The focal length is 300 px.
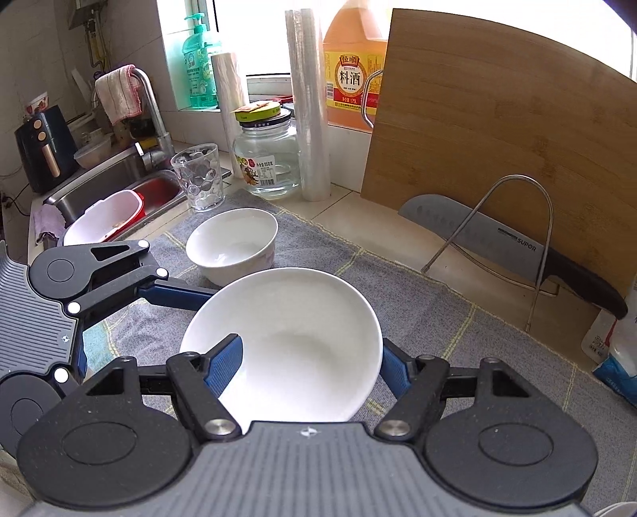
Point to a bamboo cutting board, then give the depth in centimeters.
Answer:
[506,151], 23.8 centimeters

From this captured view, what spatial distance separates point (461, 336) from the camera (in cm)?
27.5

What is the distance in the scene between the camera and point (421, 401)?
0.066m

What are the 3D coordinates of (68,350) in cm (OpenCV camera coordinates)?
(-11.3, 3.6, 10.1)

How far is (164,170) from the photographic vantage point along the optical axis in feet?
2.153

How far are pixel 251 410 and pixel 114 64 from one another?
4.739 feet

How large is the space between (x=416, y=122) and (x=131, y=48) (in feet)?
3.529

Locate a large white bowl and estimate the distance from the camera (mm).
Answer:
(290, 350), 158 mm

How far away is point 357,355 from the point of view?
134 mm

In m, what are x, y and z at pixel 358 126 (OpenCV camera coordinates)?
(0.076, -0.226, 0.413)

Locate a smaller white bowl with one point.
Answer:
(233,245)

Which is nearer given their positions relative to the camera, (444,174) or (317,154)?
(444,174)

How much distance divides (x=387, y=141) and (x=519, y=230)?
0.183 meters

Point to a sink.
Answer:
(119, 186)

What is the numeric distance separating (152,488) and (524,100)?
0.367m

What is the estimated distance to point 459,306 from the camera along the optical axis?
0.989ft

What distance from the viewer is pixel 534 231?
0.241 metres

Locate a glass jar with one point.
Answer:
[266, 158]

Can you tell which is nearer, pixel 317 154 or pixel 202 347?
pixel 202 347

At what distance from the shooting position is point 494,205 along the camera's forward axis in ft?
0.866

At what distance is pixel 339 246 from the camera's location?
0.377 m

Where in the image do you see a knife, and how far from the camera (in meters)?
(513, 247), 0.259 meters

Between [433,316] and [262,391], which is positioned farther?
[433,316]
